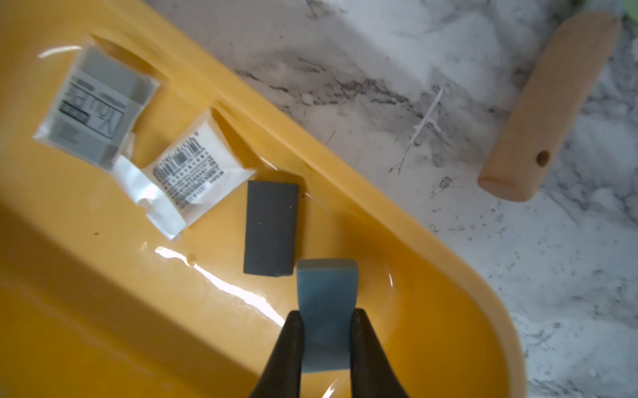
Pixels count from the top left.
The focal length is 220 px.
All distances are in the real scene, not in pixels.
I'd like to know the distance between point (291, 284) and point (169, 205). 2.8 inches
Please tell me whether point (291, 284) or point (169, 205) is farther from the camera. point (291, 284)
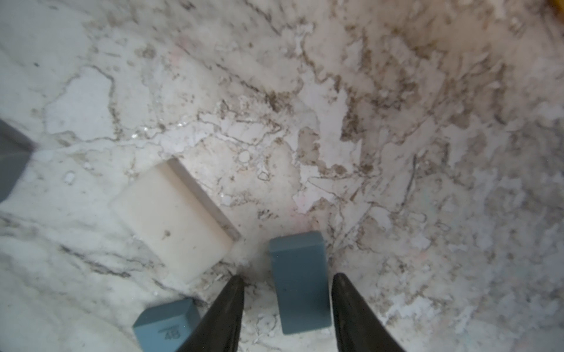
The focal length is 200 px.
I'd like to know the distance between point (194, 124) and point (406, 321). 5.8 inches
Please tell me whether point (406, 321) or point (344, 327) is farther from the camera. point (406, 321)
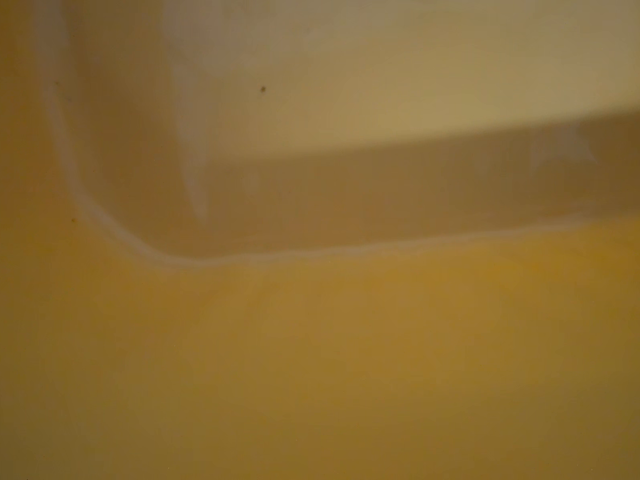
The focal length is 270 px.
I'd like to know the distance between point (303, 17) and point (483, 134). 2.3 inches
